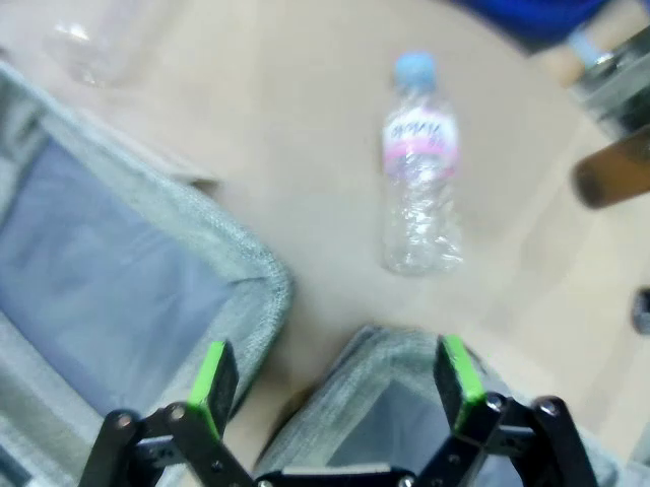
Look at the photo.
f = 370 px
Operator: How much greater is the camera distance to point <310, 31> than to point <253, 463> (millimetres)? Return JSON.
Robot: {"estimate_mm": 46}
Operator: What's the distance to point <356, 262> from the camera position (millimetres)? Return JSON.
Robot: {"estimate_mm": 279}
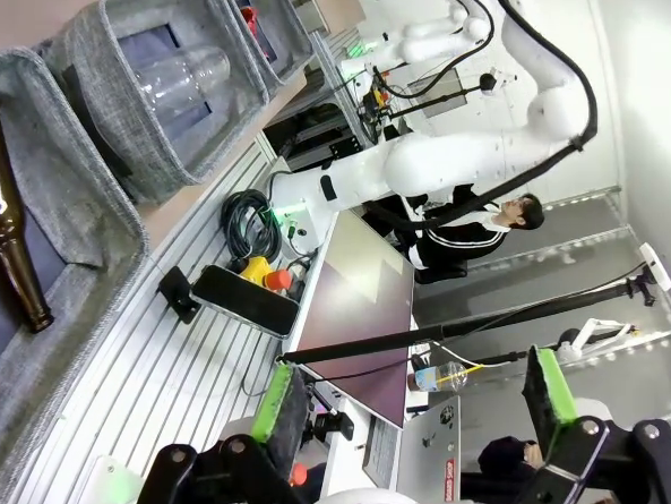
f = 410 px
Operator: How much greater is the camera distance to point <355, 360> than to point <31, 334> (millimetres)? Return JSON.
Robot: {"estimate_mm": 644}
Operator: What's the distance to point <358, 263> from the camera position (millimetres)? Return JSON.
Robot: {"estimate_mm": 1114}
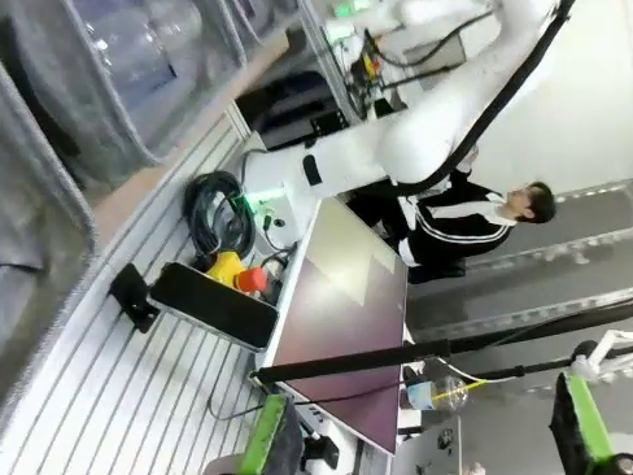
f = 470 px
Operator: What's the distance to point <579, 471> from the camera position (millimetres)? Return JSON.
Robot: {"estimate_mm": 91}
